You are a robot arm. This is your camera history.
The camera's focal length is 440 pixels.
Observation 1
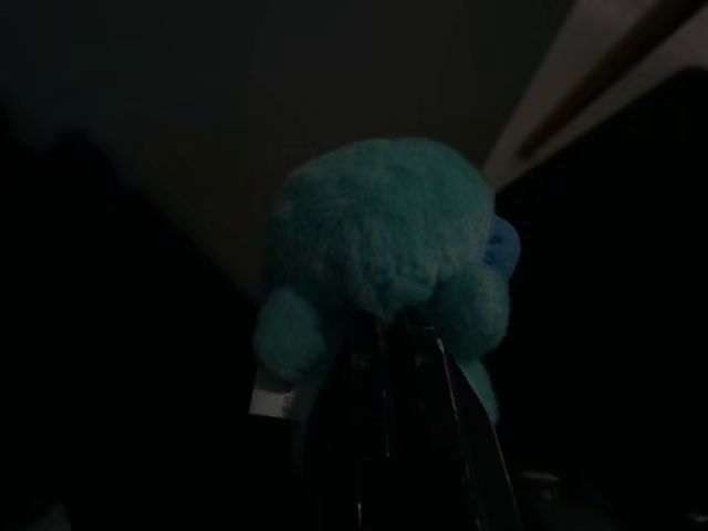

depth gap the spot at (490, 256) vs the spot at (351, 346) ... 2.1 centimeters.
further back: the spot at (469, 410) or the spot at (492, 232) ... The spot at (492, 232).
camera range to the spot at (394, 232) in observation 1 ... 10.6 centimeters.
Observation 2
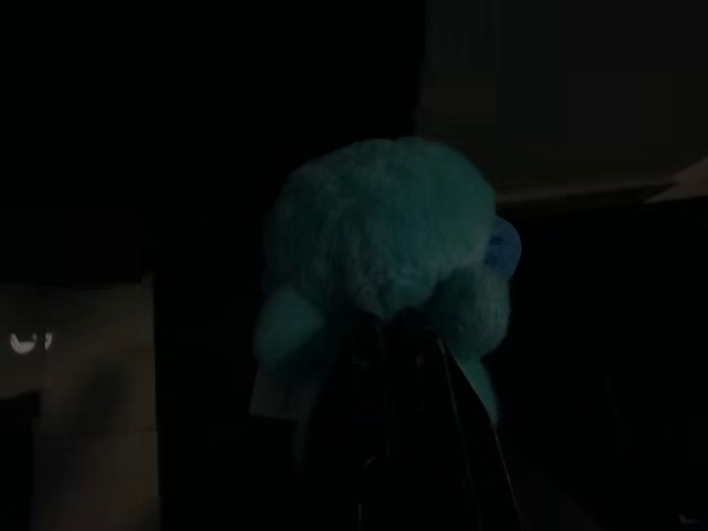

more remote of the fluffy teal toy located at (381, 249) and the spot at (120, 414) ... The spot at (120, 414).
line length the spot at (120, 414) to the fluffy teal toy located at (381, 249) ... 83.8 centimeters.
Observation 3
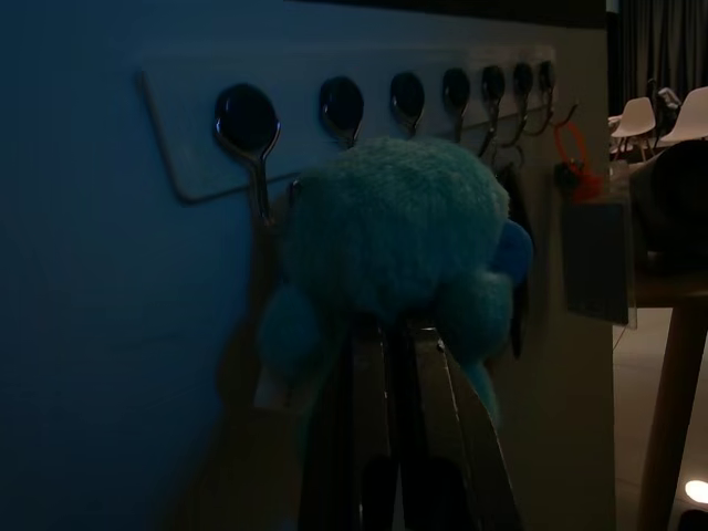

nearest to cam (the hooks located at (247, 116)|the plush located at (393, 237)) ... The plush.
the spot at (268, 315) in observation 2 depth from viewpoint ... 11.7 centimeters.
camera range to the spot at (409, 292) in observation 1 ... 10.5 centimeters.
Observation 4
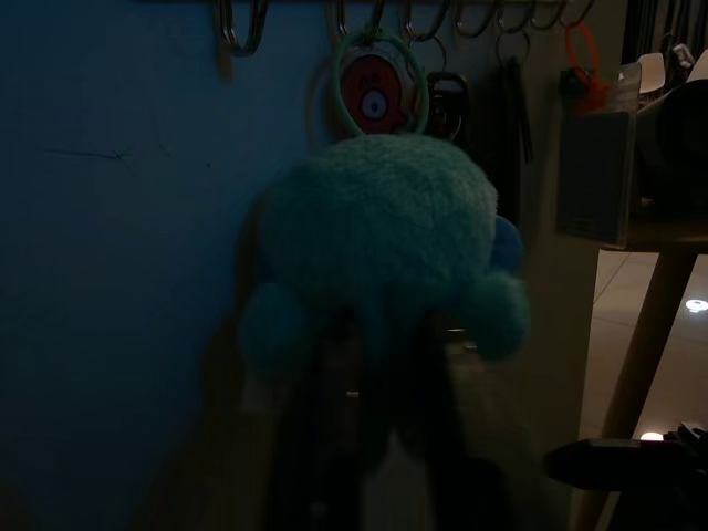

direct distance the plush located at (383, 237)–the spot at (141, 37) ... 8.4 centimeters.
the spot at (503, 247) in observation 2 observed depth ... 11.8 centimeters.
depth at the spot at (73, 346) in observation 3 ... 11.8 centimeters.
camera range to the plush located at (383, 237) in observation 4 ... 10.4 centimeters.
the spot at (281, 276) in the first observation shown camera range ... 12.1 centimeters.
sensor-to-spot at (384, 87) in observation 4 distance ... 18.9 centimeters.
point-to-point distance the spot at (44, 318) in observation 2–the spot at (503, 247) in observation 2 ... 91.6 centimeters.
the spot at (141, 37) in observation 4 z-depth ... 11.5 centimeters.
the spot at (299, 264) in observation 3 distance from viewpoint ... 11.6 centimeters.
